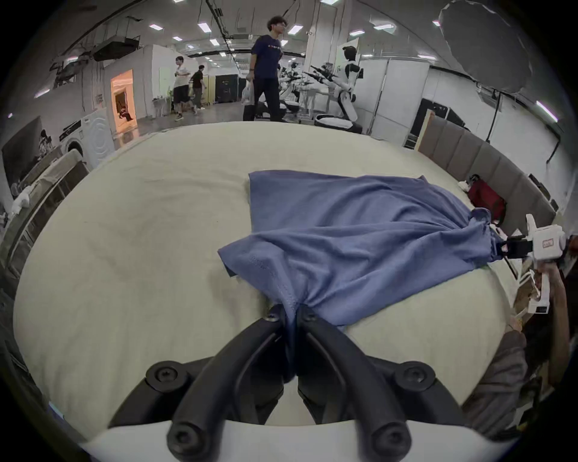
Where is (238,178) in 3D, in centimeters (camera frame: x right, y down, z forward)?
(-10.1, -10.7, 32.3)

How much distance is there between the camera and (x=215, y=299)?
156mm

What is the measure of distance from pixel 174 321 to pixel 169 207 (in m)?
0.195

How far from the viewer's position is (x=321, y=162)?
0.433 metres

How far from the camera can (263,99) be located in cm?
280.9

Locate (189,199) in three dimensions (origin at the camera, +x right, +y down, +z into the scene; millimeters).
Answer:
(-173, -55, 261)

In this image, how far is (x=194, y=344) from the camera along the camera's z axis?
0.120 metres

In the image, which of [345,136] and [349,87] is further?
[349,87]

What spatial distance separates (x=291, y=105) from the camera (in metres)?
3.655

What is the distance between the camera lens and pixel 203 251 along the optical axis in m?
0.194

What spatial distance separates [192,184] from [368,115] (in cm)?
378.4

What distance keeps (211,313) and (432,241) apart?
0.314 m

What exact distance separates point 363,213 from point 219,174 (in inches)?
11.48

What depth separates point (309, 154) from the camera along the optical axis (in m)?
0.468

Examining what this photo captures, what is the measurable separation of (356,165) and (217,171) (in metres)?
0.382

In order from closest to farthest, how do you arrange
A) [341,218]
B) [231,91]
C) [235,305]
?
[235,305]
[341,218]
[231,91]

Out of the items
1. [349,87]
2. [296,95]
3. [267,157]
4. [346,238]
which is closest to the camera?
[346,238]

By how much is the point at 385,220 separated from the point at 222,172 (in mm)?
330

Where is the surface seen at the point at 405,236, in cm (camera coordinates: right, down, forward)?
(16.8, 0.7, 21.2)

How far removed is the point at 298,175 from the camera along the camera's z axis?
0.329 m

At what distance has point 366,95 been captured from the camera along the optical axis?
8.419 feet

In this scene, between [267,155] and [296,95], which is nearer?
[267,155]
